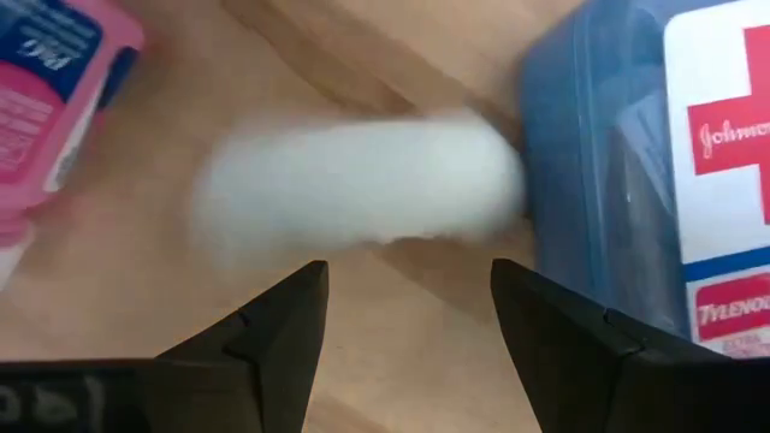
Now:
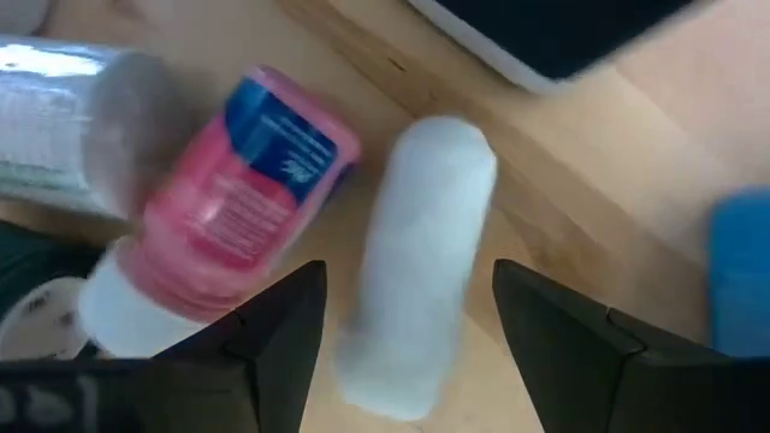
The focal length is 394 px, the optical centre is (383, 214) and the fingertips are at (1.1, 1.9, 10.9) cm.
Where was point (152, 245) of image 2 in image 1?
out of view
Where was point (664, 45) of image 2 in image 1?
out of view
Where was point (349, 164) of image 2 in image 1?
[126, 47]
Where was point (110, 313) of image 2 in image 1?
out of view
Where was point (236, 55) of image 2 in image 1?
out of view
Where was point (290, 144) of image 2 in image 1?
[24, 18]
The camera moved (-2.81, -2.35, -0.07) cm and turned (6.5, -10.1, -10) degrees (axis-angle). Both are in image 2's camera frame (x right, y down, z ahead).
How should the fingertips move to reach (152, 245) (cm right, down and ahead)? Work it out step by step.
Match in image 1: out of view, so can't triangulate
Depth: about 9.8 cm
Right of the camera = (x - centre x) * depth / focal length = (152 - 383) * 9.8 / 394 = -5.7 cm
Down from the camera = (y - centre y) * depth / focal length = (245 - 214) * 9.8 / 394 = 0.8 cm
From the fingertips = (right, down, depth) - fingertips = (-5.7, 0.8, 9.8) - (1.1, 1.9, 10.9) = (-6.8, -1.1, -1.1) cm
Between the fingers? no
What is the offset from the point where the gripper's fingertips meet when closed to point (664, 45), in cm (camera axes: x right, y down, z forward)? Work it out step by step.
Match in image 1: out of view, so can't triangulate
Depth: about 11.9 cm
Right of the camera = (x - centre x) * depth / focal length = (664 - 383) * 11.9 / 394 = 8.5 cm
Down from the camera = (y - centre y) * depth / focal length = (45 - 214) * 11.9 / 394 = -5.1 cm
From the fingertips = (right, down, depth) - fingertips = (8.5, -5.1, 11.9) - (1.1, 1.9, 10.9) = (7.4, -7.0, 1.0) cm
Between the fingers? no
